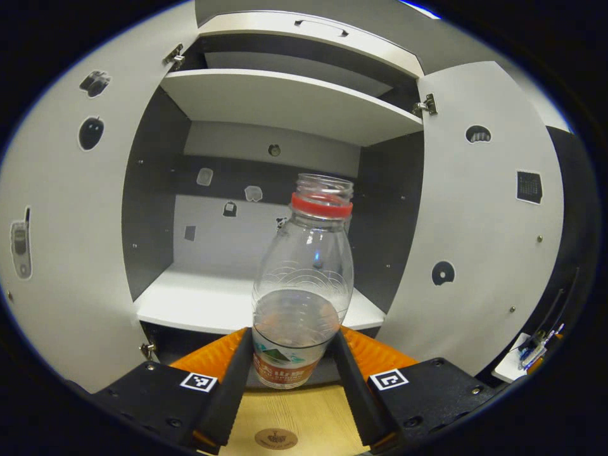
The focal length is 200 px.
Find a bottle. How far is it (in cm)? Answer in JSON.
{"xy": [301, 285], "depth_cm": 9.1}
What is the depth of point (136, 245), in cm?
27.3
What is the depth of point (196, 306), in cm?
31.8
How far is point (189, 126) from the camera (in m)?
0.43
